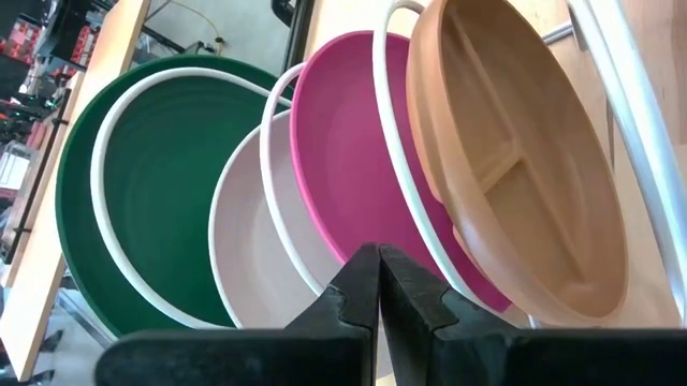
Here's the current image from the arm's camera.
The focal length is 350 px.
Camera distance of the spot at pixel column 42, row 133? Around 2.03 m.
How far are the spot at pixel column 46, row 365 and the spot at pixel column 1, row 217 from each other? Around 1.88 m.
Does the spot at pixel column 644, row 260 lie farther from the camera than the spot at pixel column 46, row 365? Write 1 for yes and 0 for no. 0
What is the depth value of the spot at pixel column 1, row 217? Around 1.98 m.
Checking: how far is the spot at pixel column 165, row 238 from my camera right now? Around 0.20 m.
